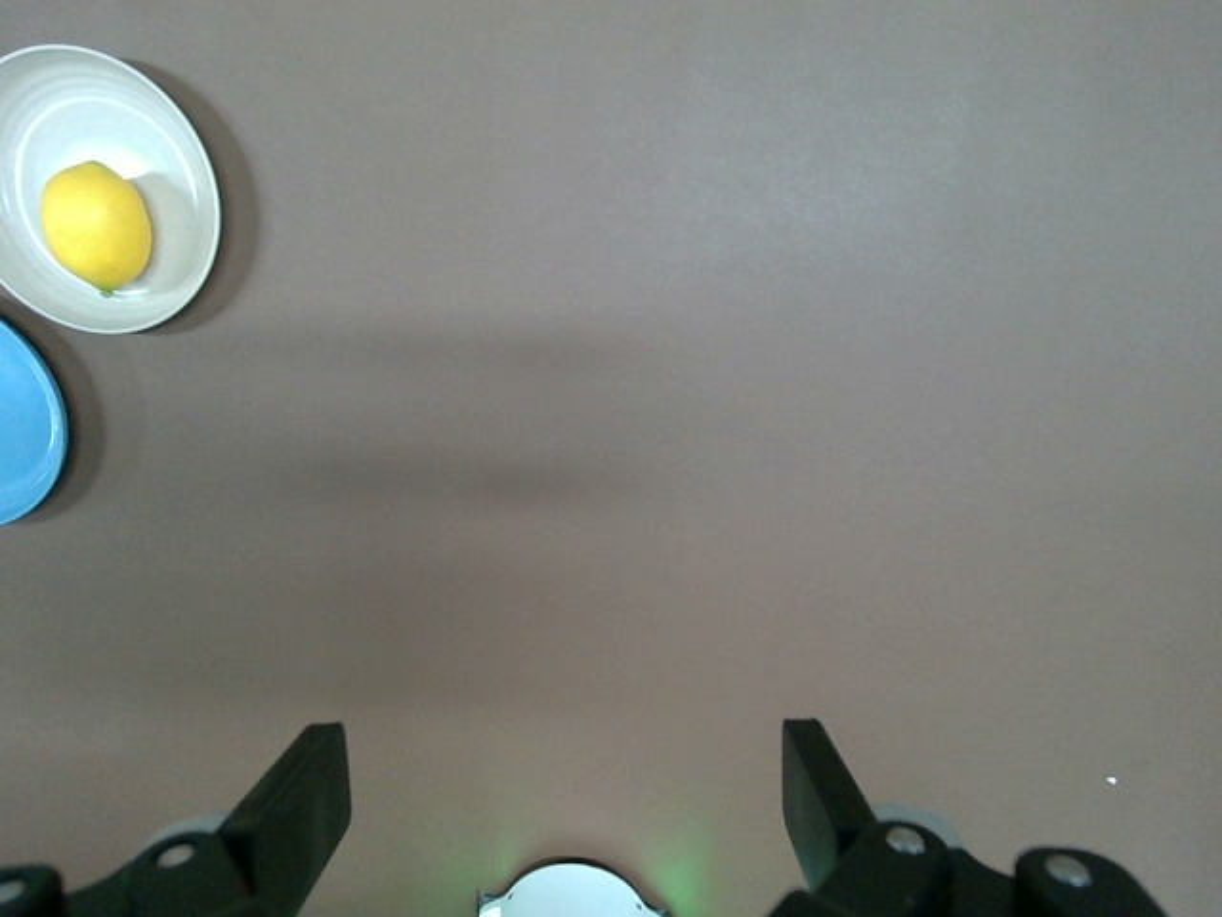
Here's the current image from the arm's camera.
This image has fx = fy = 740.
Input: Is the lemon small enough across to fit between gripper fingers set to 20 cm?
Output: Yes
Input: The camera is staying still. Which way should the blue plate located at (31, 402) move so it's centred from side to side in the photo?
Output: Right
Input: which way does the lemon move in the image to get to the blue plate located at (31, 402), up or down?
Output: Down
